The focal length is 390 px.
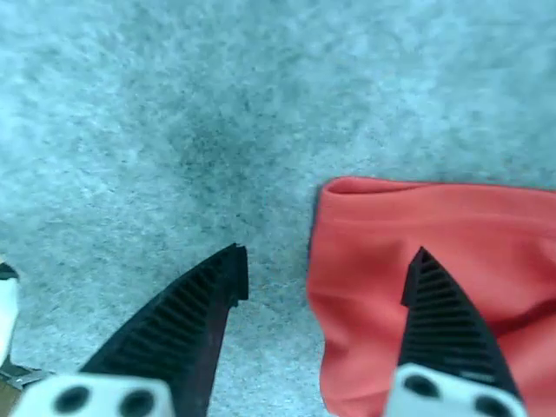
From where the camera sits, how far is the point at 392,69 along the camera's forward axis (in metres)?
0.12

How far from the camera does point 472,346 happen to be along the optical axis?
86 mm

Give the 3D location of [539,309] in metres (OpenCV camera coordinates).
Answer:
(0.119, 0.048, 0.177)

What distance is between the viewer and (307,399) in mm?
238

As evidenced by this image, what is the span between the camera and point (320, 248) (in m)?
0.16

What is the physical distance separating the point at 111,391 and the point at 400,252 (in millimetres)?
117

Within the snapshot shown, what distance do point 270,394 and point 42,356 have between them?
0.13 meters

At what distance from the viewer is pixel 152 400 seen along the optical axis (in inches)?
2.92

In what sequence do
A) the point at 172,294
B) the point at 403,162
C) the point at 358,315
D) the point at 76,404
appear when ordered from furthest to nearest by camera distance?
the point at 358,315, the point at 403,162, the point at 172,294, the point at 76,404

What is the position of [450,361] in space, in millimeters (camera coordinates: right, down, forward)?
(37, 34, 84)

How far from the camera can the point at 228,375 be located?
226 millimetres

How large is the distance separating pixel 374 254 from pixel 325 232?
0.02 metres

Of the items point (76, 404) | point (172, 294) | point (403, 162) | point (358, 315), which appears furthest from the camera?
point (358, 315)

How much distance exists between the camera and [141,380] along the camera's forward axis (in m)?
0.08

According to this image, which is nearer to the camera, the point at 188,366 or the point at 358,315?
the point at 188,366

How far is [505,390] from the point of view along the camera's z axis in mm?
75

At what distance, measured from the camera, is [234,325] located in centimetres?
19.7

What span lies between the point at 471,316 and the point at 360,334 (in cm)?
10.2

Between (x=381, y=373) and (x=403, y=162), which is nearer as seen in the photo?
(x=403, y=162)

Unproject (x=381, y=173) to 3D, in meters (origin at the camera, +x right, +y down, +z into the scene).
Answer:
(0.038, -0.010, 0.138)

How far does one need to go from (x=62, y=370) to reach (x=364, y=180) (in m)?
0.20

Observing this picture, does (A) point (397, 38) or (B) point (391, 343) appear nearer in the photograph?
(A) point (397, 38)

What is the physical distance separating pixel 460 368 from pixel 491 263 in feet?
0.32
